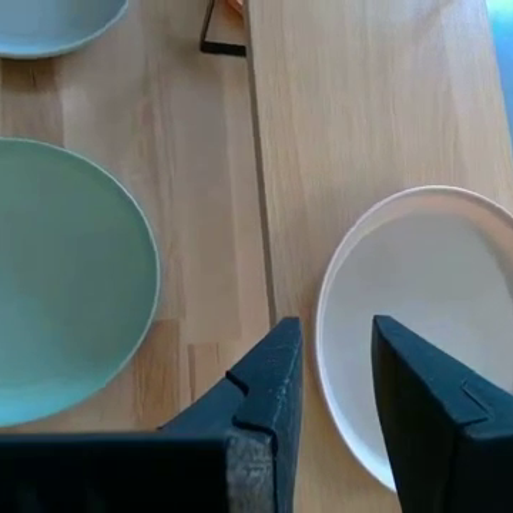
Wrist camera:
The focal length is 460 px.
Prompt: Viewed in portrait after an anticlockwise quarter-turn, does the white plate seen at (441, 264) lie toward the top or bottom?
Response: top

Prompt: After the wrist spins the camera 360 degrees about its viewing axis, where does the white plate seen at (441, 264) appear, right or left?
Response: right

